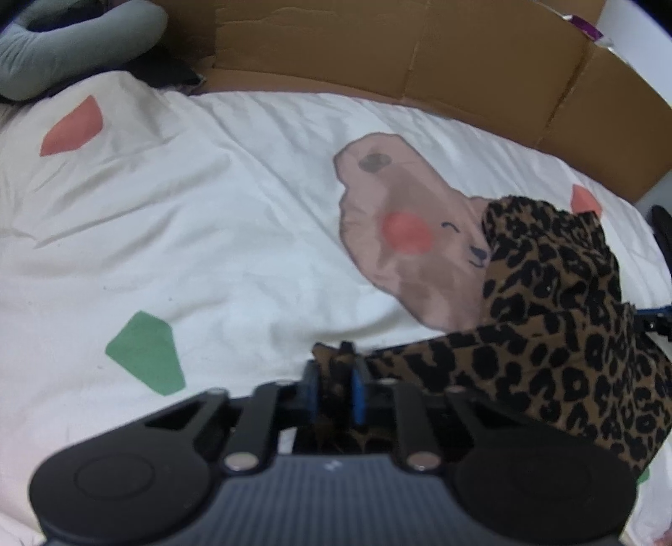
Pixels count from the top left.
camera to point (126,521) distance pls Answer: 3.5 cm
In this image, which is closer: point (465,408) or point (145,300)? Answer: point (465,408)
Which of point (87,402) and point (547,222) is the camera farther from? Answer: point (547,222)
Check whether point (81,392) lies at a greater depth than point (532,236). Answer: no
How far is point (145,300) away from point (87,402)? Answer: 7.3 cm
